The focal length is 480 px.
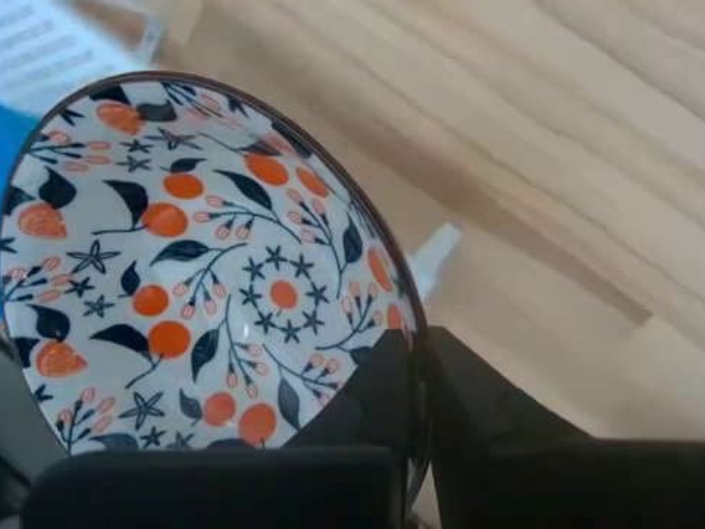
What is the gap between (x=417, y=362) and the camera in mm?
93

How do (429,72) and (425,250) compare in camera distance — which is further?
(425,250)

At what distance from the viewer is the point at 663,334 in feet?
1.081

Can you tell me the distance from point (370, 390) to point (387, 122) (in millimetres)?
315

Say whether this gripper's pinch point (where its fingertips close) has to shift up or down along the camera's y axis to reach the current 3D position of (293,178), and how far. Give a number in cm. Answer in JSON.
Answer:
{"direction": "up", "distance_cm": 4.3}

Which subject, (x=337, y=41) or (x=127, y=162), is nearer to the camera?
(x=127, y=162)

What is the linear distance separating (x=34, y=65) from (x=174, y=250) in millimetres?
219

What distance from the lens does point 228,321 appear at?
0.529 feet

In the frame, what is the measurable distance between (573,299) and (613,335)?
3.9 centimetres

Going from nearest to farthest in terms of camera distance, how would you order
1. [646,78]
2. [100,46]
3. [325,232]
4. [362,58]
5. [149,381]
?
[325,232] → [149,381] → [100,46] → [646,78] → [362,58]

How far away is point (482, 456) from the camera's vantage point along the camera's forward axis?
0.202ft

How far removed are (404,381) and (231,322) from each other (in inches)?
3.82

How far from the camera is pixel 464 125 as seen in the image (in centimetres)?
34.2

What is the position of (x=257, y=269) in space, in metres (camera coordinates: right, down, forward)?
(-0.030, 0.002, 0.155)

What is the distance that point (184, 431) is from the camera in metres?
0.157

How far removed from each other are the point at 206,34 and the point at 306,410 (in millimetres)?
355

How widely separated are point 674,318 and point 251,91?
0.363 meters

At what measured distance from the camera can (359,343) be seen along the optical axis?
0.135 metres

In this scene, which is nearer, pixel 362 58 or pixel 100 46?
pixel 100 46

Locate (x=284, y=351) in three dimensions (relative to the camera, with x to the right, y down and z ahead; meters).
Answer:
(-0.022, 0.028, 0.154)

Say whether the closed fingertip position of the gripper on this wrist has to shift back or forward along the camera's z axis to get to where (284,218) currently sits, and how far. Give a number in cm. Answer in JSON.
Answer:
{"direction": "forward", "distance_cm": 3.4}

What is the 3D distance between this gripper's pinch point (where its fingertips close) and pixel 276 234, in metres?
0.061

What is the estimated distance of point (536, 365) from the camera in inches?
14.39

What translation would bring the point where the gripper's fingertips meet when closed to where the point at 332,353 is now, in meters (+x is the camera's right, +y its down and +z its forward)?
(-0.020, 0.007, 0.035)

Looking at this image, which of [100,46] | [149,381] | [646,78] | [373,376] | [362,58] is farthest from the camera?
[362,58]

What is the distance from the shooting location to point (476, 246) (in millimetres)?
360

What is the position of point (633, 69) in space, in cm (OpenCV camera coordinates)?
(18.1, -12.6, 30.0)
